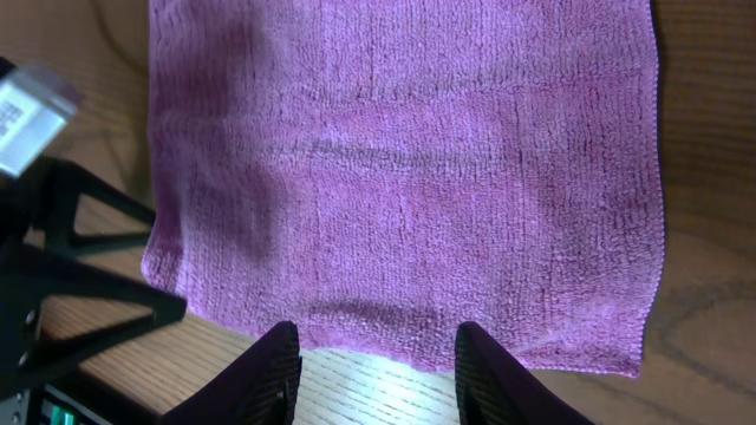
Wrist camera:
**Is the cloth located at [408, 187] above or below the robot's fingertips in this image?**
Above.

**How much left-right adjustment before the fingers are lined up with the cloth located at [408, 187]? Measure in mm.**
18mm to the right.

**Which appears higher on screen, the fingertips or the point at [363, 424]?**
The fingertips.

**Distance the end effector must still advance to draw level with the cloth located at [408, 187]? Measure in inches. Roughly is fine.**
Approximately 5in.

